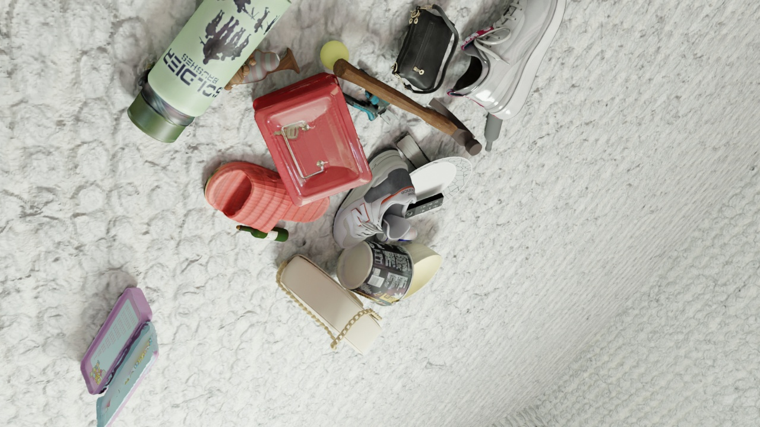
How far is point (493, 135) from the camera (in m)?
1.059
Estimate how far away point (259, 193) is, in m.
0.861
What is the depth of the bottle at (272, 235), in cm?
94.6
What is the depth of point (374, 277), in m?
1.071
